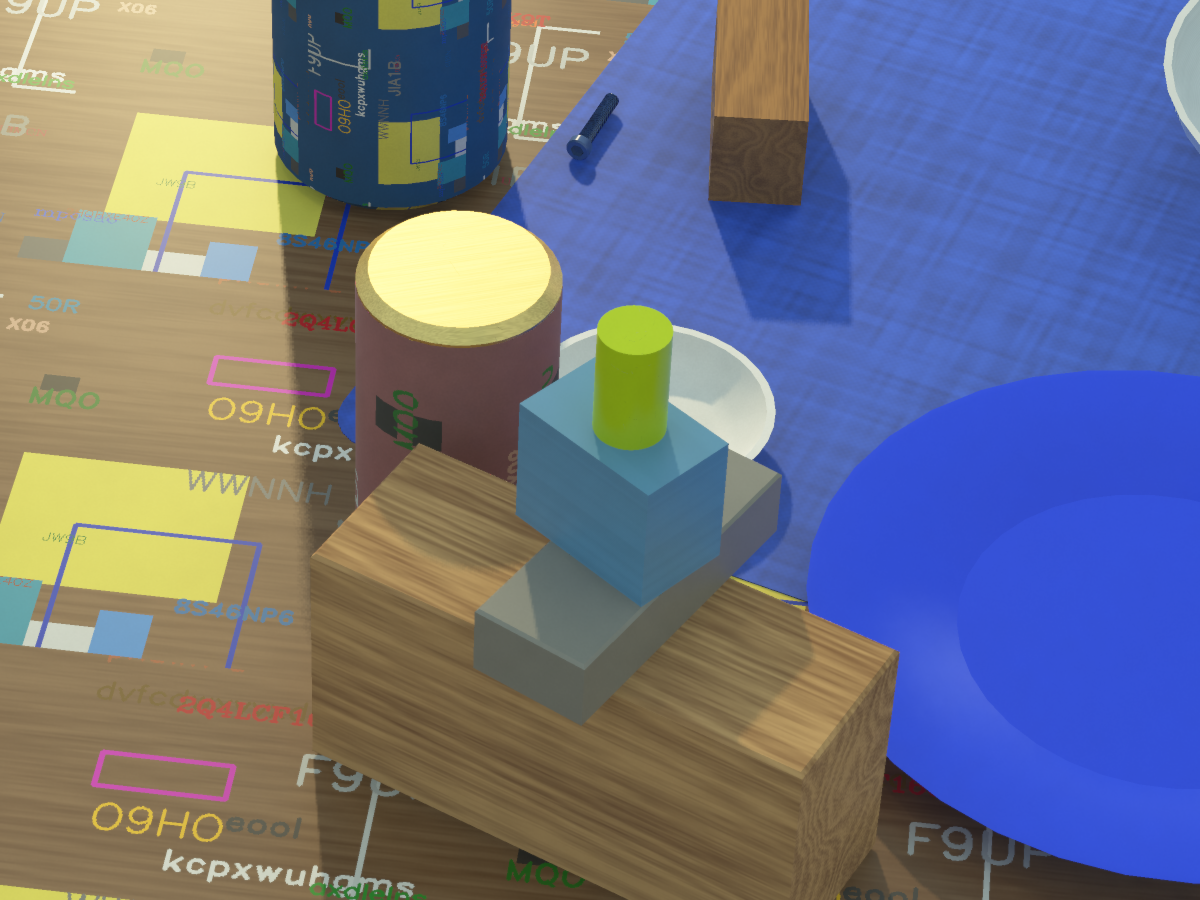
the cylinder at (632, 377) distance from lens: 1.1 meters
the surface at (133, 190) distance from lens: 1.5 meters
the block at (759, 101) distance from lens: 1.5 meters
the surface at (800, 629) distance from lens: 1.2 meters
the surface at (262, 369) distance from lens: 1.4 meters
